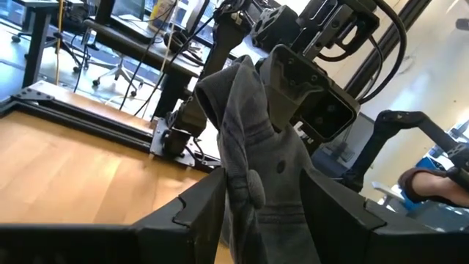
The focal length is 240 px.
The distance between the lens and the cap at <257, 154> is 0.140 m.
